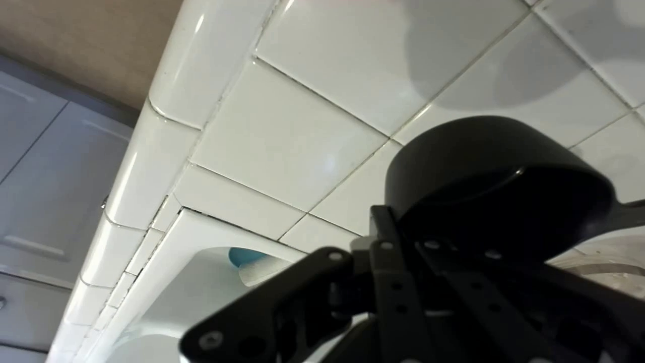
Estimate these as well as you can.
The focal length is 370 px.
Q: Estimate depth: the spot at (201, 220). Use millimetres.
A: 352 mm
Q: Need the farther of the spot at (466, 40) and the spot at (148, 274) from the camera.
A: the spot at (148, 274)
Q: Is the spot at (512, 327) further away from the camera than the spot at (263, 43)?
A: nope
